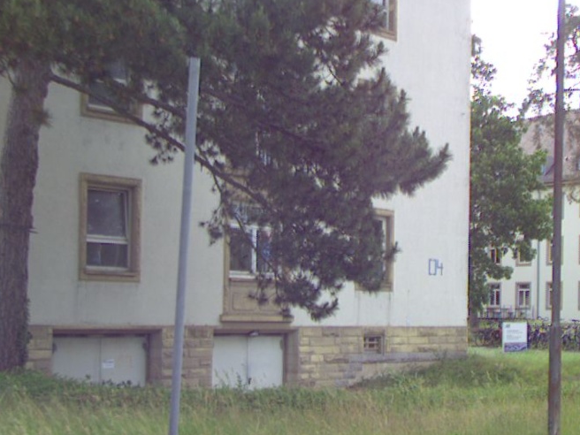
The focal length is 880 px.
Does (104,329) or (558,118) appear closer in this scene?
(558,118)

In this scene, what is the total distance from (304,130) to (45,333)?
8.46m

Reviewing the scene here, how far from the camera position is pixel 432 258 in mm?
26434

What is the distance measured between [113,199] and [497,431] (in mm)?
15653

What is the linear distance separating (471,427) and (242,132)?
7.23m

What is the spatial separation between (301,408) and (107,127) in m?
12.3

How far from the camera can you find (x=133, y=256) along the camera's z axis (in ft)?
65.1

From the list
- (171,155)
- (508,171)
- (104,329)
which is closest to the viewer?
(171,155)

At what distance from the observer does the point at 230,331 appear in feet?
71.9

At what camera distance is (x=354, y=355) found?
24088mm

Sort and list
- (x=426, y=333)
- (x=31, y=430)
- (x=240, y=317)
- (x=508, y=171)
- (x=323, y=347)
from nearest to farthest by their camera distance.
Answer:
(x=31, y=430) → (x=240, y=317) → (x=323, y=347) → (x=426, y=333) → (x=508, y=171)

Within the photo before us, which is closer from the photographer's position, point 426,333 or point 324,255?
point 324,255

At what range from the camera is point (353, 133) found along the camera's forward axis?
10590 mm

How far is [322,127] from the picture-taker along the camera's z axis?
12.4 meters

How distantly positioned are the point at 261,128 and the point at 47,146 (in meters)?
8.12

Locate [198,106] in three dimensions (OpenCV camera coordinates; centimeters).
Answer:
(-58, -66, 562)

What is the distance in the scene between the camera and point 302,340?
22900 millimetres

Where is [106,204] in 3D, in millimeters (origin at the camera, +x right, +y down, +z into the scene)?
(-4659, -295, 22336)

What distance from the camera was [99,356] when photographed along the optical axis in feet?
64.0

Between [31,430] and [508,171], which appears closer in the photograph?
[31,430]

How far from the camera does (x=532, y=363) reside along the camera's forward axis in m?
25.3

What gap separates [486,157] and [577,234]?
3386 centimetres

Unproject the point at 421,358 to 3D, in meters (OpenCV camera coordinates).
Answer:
(3.90, 4.03, 25.86)
